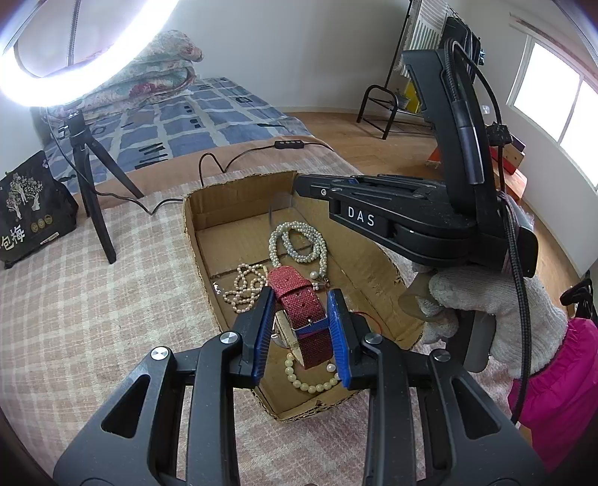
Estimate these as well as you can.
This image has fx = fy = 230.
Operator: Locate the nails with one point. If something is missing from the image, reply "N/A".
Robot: N/A
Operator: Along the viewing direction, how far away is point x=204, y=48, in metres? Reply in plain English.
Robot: Around 0.945 m.
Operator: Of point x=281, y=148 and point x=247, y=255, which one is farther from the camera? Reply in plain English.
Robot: Point x=281, y=148.
